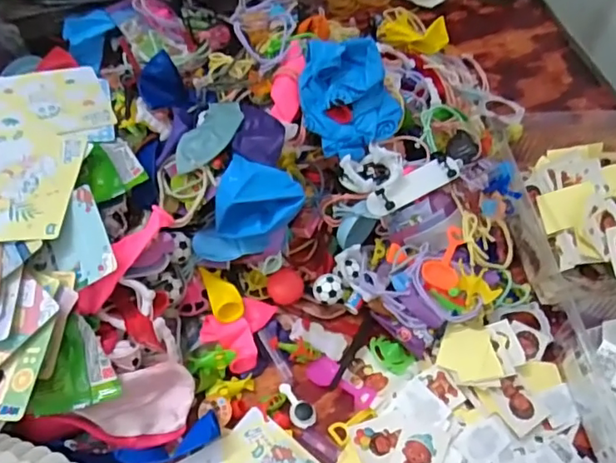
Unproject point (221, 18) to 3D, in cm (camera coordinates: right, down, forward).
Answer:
(-6.8, -16.8, 44.7)

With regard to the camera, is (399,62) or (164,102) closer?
(164,102)

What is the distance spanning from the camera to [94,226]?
1.113 feet

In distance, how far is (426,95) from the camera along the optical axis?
46.3 cm

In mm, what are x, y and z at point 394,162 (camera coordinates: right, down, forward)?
(63, -50, 412)

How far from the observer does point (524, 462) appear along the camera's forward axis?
1.178 feet

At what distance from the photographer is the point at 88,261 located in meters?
0.334

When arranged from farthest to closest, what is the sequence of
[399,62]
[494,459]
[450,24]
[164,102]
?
1. [450,24]
2. [399,62]
3. [164,102]
4. [494,459]

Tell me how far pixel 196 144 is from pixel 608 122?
15.76 inches

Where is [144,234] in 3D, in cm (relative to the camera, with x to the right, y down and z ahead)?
(-10.4, 0.2, 35.8)

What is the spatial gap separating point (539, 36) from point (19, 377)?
60.1 centimetres

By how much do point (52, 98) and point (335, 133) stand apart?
0.682ft

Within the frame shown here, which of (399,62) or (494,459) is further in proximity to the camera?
(399,62)

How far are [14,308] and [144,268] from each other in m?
0.084

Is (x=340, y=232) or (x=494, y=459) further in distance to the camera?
(x=340, y=232)

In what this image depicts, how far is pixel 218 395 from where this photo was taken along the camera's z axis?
362 mm

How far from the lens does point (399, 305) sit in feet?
1.289

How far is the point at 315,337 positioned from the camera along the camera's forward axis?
40.4cm

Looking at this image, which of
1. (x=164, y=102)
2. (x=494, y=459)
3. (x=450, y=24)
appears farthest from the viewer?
(x=450, y=24)

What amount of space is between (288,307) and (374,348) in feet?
0.222

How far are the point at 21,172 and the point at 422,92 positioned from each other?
0.307 metres

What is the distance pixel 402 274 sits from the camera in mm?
405

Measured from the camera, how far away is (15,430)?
0.315 metres
